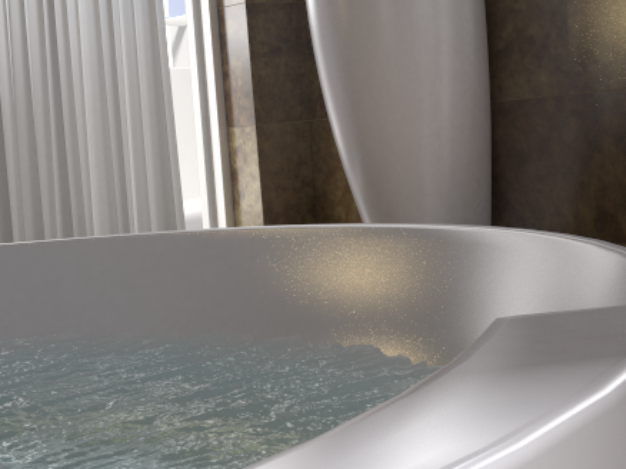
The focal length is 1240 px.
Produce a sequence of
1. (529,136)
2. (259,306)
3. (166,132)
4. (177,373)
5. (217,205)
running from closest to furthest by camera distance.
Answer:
(177,373)
(259,306)
(529,136)
(166,132)
(217,205)

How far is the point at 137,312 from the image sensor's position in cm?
175

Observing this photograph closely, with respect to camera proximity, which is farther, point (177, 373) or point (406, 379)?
point (177, 373)

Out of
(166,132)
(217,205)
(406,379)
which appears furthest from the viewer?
(217,205)

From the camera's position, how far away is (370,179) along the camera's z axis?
2.98 m

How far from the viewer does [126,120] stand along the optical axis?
326 cm

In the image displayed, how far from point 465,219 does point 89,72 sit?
3.37ft

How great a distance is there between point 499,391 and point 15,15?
2638 mm

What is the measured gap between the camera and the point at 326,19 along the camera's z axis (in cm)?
293

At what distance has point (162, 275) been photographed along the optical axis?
5.76ft

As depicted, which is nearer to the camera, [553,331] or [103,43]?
[553,331]

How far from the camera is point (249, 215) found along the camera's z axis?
12.0 feet

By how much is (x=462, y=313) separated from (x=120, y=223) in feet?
6.66

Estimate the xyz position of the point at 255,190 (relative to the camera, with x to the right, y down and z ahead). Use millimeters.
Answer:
(-166, -129, 3615)

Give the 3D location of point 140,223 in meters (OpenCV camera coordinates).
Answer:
(-0.44, -0.03, 3.28)

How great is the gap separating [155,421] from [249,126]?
243cm

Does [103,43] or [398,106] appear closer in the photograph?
[398,106]

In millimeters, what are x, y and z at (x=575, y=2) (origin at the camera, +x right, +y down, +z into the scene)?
(630, -551, 2900)

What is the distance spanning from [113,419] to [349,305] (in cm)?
38

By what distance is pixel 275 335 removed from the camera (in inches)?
62.8

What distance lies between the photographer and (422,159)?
2.92m

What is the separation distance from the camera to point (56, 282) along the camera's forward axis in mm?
1821

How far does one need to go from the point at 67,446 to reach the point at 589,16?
2053mm
